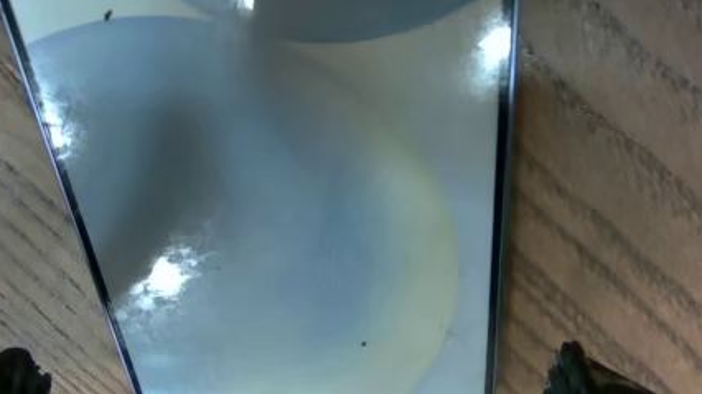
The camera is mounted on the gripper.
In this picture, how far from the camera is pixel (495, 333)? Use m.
0.111 m
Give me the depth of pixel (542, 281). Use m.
0.110 m
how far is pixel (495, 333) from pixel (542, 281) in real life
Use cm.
1.4 cm
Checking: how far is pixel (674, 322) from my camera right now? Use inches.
4.6 in
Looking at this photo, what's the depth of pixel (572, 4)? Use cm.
8.6 cm
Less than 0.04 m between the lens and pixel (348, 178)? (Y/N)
N
